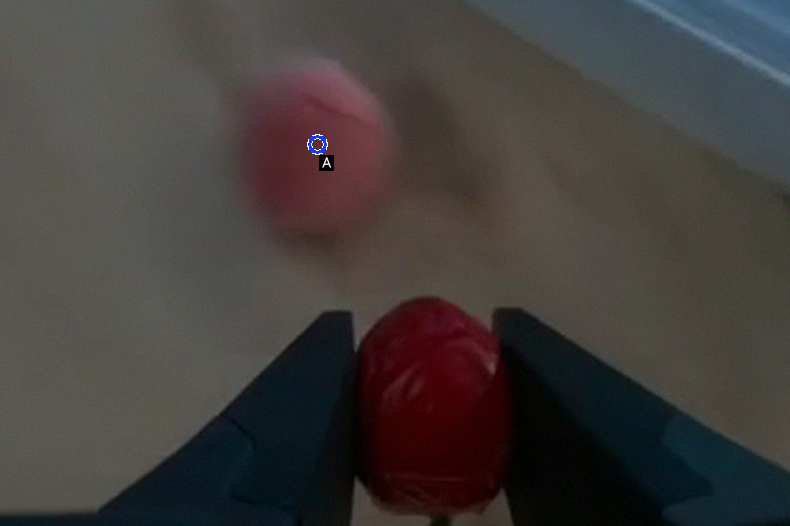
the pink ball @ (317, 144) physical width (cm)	3
